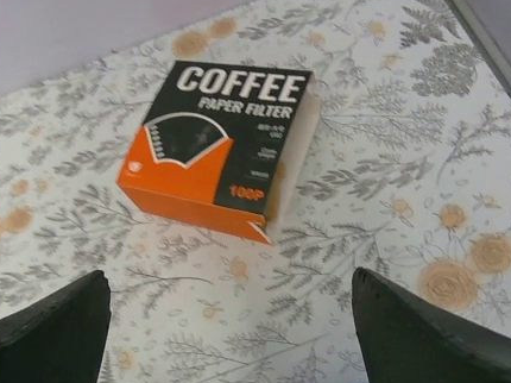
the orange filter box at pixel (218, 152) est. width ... 0.137 metres.
